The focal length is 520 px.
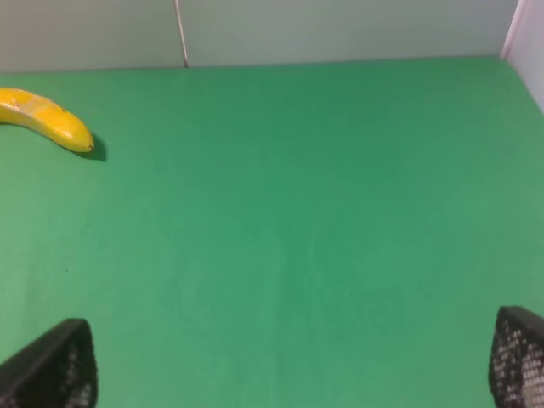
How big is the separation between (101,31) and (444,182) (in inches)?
16.63

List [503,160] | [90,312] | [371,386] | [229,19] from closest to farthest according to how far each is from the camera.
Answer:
[371,386]
[90,312]
[503,160]
[229,19]

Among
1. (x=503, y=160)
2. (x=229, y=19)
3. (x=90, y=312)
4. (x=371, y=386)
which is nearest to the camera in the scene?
(x=371, y=386)

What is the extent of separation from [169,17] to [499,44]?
1.317 feet

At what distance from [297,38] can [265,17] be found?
4.7 cm

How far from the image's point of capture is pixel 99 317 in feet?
1.349

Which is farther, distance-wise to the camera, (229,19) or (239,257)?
(229,19)

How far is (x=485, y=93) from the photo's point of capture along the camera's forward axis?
60.7 cm

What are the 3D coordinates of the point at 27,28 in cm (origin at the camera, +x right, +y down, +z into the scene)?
(-28.5, -20.6, 60.5)

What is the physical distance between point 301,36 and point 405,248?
1.011 feet

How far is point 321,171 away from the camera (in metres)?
0.522

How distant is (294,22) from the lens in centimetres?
61.2

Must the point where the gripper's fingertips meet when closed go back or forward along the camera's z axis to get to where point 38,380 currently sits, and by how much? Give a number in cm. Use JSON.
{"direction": "back", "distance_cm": 2.6}

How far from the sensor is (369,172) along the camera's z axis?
52.0 centimetres

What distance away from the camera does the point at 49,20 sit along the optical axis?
0.599 metres

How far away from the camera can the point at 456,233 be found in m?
0.462

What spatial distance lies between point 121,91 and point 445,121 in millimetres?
376

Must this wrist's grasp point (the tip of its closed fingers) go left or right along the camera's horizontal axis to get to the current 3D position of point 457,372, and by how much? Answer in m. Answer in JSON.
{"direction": "right", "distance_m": 0.129}

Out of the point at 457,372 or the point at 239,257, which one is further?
the point at 239,257

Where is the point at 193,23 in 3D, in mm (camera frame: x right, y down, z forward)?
(-93, -213, 607)

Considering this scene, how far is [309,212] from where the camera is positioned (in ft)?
1.586

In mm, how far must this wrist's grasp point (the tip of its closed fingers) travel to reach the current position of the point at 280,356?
276

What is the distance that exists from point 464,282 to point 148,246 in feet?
0.887

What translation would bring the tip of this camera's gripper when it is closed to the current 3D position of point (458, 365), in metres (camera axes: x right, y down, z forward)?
(0.131, 0.085, 0.256)

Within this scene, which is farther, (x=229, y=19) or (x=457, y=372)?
(x=229, y=19)

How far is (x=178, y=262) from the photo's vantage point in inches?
17.57

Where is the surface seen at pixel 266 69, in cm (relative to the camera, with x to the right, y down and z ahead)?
(-0.9, -17.1, 65.0)
